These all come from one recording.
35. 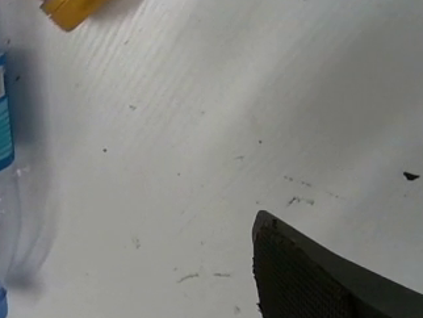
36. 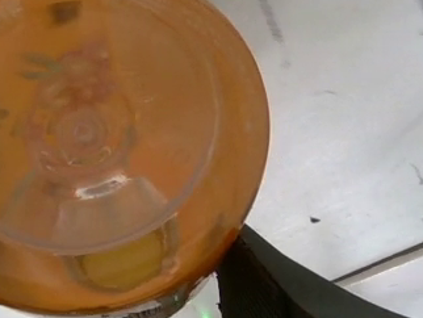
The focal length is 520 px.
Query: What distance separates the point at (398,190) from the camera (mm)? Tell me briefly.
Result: Estimated at 339mm.
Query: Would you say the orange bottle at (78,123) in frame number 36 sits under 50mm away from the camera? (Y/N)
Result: N.
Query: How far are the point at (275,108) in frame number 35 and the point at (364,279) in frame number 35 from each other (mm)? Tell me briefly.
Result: 182mm or so.
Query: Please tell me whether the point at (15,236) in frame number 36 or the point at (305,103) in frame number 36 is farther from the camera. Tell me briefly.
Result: That's the point at (305,103) in frame number 36.
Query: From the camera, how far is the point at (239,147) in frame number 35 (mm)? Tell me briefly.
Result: Close to 288mm.
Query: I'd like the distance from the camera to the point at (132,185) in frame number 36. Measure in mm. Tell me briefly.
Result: About 98mm.
